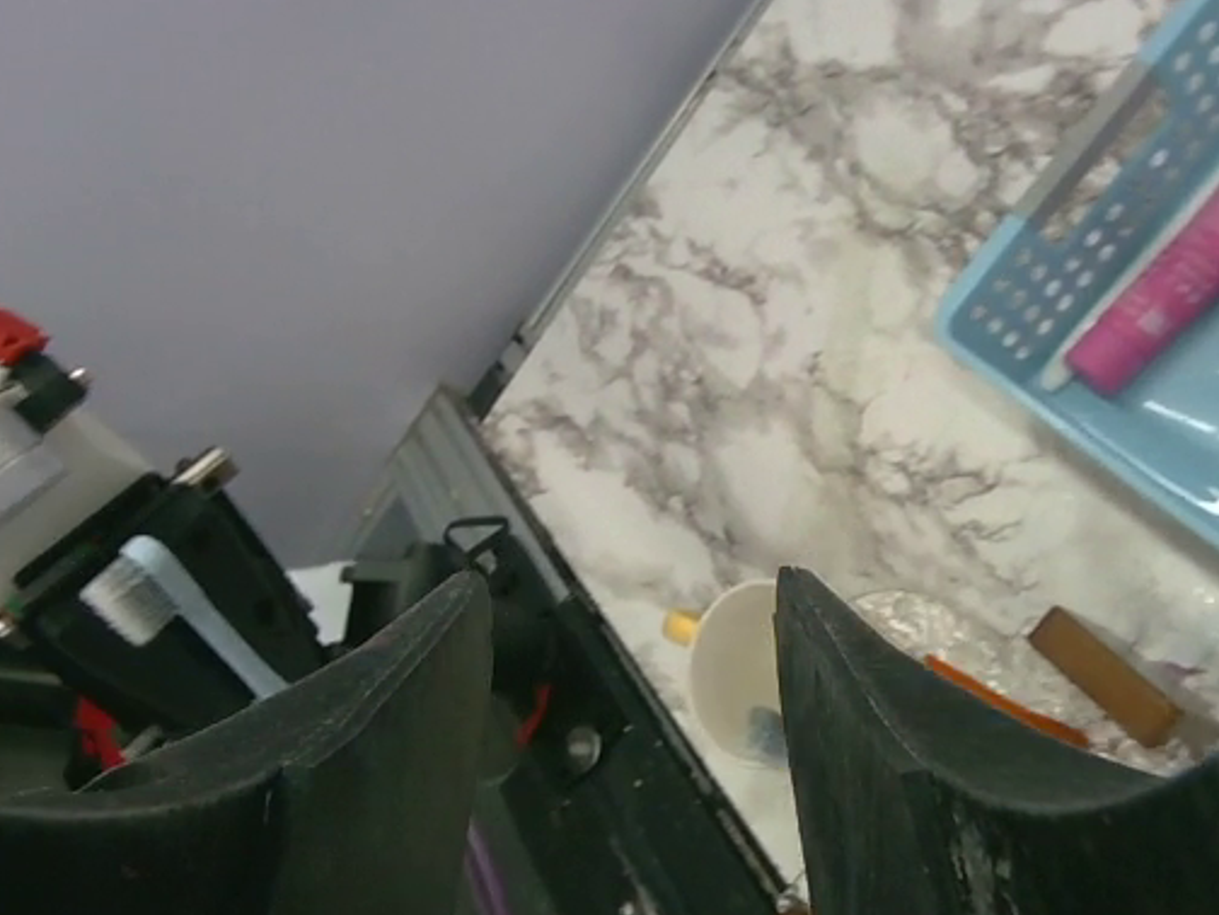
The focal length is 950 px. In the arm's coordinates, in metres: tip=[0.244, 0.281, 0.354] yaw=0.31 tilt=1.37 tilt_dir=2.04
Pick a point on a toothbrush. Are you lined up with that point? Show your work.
Toothbrush: at (143, 589)
Where the gripper would land if lowered vertically: (1185, 783)
Error right in the picture ≈ -0.192 m
Error up in the picture ≈ 0.042 m
Picture right, in the arm's axes = (cos(yaw), sin(yaw)) = (cos(0.31), sin(0.31)) = (0.952, 0.305)
Picture up, in the arm's axes = (-sin(yaw), cos(yaw)) = (-0.305, 0.952)
Move = error right · picture right + error up · picture up = -0.192 · (0.952, 0.305) + 0.042 · (-0.305, 0.952) = (-0.196, -0.019) m
Goal = tip + move = (0.244, 0.281) + (-0.196, -0.019) = (0.048, 0.262) m
Length of the move = √((-0.196)² + (-0.019)²) = 0.197 m
Lined up (within 0.02 m)? 0.197 ≥ 0.02, so no
